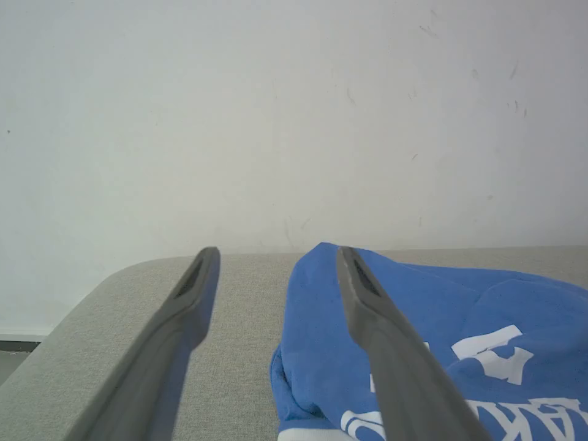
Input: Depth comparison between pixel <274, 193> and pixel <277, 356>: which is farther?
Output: pixel <274, 193>
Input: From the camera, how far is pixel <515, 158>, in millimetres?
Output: approximately 554 mm
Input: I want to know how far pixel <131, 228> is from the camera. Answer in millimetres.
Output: approximately 647 mm
